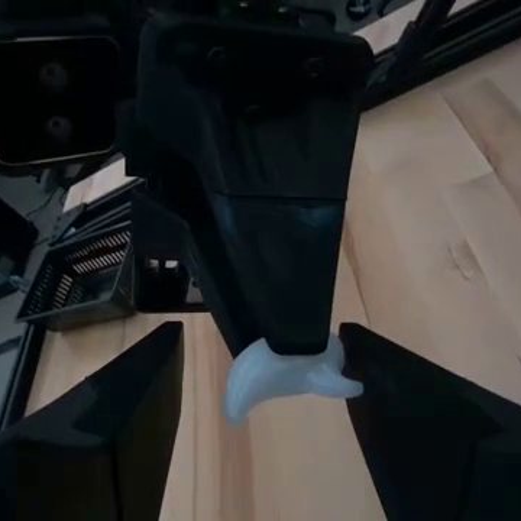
The distance from the gripper fingertips to the white curved trinket at x=291, y=384 is what (cm)?
1.8 centimetres.

